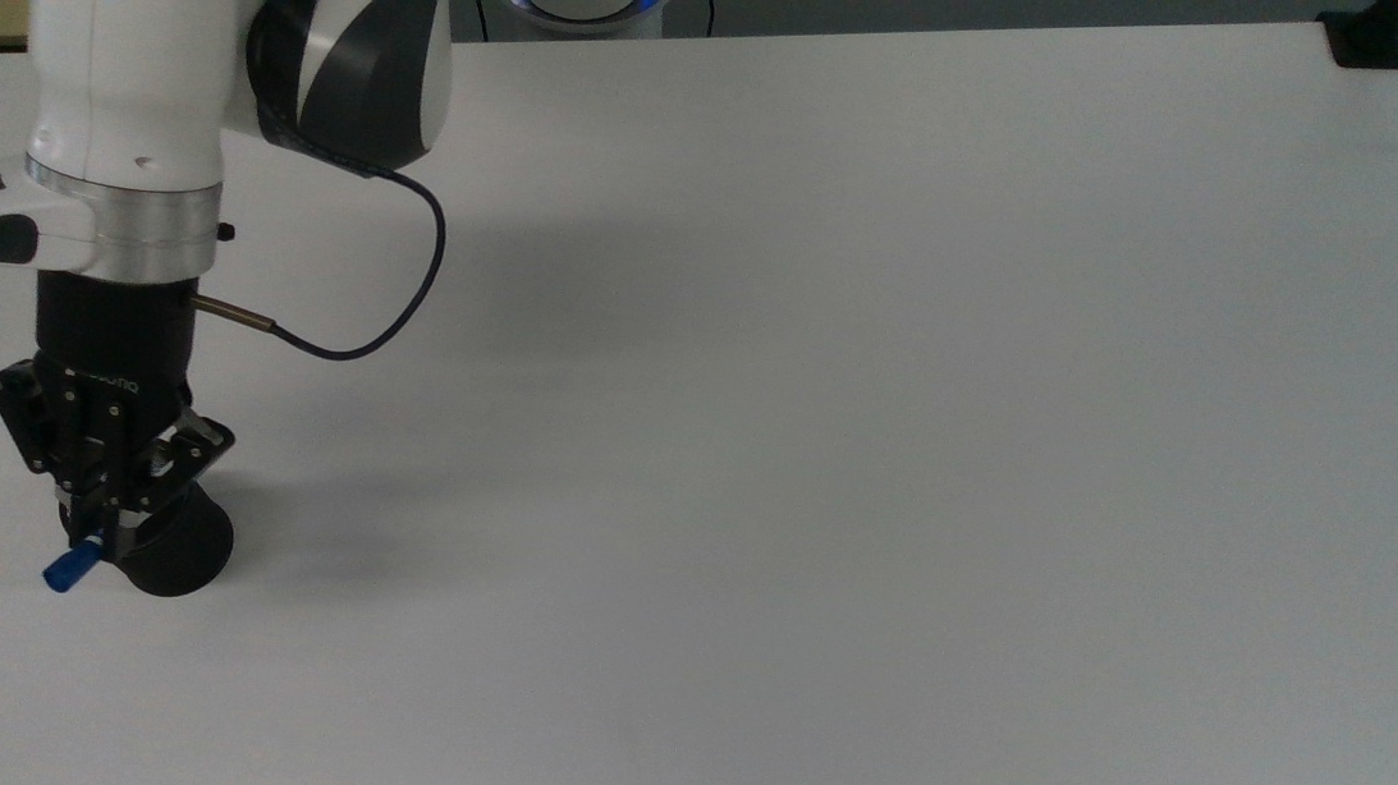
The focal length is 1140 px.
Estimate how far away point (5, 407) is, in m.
0.611
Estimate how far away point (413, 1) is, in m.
0.580
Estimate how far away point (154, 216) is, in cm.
53.2
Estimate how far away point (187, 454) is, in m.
0.603
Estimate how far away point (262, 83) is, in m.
0.576
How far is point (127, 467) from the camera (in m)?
0.611
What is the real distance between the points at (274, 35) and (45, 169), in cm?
12.7
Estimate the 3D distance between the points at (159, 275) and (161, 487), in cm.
12.6
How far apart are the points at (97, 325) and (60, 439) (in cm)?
9.0
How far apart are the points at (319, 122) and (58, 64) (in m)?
0.124
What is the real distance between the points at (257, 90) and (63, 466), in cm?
23.0
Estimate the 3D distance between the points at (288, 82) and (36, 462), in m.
0.249
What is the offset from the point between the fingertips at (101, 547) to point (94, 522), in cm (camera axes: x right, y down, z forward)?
-0.3, -1.5, -0.3
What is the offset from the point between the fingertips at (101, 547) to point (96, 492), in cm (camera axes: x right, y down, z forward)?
0.3, -3.2, -1.1
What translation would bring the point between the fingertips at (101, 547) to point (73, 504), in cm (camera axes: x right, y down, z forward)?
-0.4, -2.6, -2.3
